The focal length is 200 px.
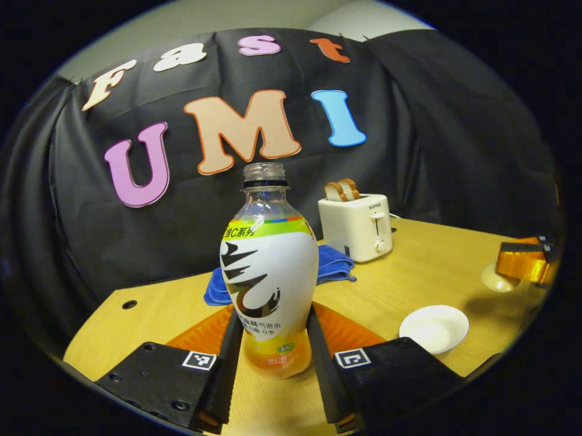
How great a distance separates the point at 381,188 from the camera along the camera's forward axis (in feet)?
2.48

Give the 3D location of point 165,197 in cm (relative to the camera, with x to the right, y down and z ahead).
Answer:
(-39.5, -7.8, 52.1)

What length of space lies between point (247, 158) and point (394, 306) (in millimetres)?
600

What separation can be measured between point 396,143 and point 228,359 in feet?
3.22

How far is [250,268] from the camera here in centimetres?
8.7

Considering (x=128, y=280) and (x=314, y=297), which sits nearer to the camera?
(x=314, y=297)

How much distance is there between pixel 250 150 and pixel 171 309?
0.58 metres

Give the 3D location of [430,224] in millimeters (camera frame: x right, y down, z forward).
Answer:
(562, 28, 630)

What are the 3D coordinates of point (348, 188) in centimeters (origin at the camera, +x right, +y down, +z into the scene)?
(16.8, -9.8, 53.6)

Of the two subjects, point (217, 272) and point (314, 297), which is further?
point (217, 272)

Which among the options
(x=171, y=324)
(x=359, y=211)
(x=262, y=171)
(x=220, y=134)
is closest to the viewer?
(x=262, y=171)

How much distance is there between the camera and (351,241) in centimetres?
45.3

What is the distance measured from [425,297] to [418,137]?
2.808 feet

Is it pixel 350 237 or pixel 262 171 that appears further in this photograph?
pixel 350 237

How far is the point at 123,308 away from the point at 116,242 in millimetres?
282

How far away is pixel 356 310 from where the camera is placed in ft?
0.90

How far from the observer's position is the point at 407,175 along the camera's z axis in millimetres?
767

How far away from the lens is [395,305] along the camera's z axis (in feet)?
0.84

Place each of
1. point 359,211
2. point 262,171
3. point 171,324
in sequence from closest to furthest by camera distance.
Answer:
1. point 262,171
2. point 171,324
3. point 359,211

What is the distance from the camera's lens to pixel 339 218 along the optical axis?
0.48 m

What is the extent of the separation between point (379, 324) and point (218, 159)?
62.6 centimetres

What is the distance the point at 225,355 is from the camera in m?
0.06

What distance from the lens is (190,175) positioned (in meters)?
0.54
